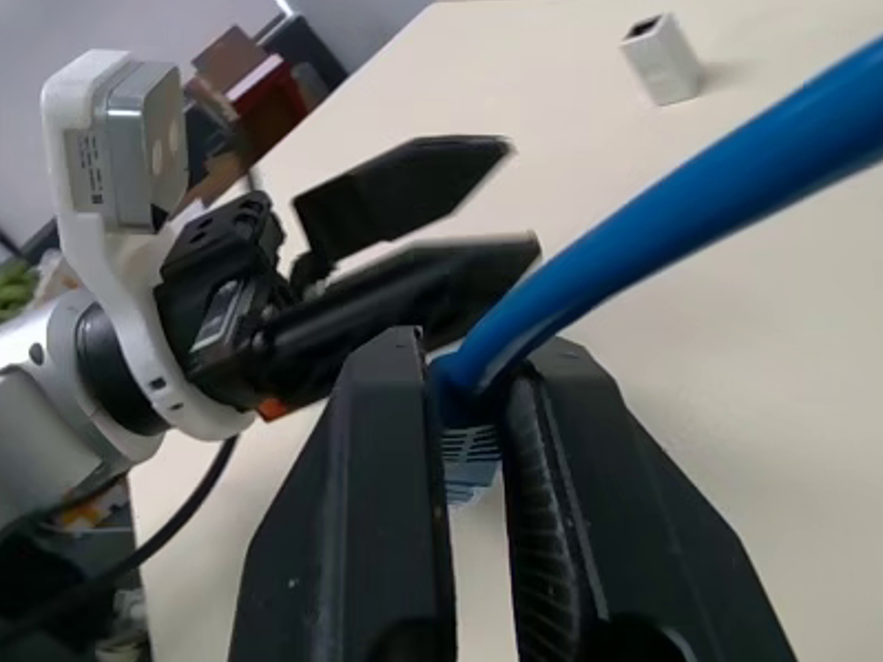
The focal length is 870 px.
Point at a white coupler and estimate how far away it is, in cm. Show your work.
Position in the image: (658, 56)
Edges: (636, 76), (689, 45)
Size in the image = √((689 − 636)² + (76 − 45)²) = 61 px
True size ≈ 2.4 cm
Depth = focal length × true size / size in the image = 870 × 2.4 / 61 = 34.2 cm
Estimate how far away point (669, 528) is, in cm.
6.5
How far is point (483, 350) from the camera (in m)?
0.080
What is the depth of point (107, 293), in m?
0.231
